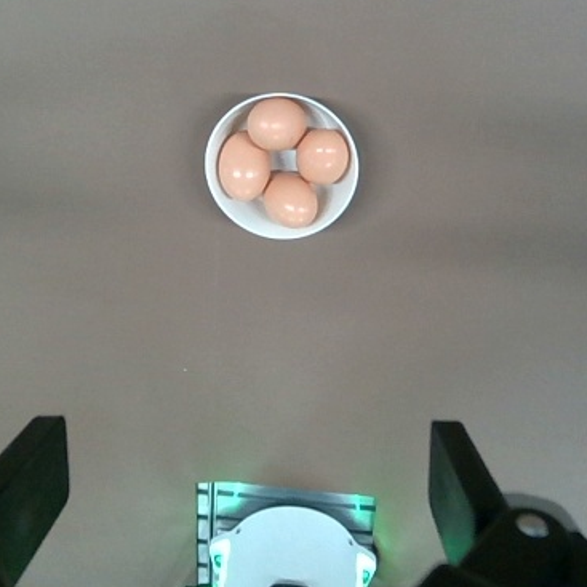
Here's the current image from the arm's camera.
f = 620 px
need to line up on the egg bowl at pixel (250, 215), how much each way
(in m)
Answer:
0.022 to the left, 0.015 up
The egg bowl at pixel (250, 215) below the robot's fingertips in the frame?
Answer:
no
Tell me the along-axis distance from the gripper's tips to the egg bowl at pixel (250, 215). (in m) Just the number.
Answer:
0.348
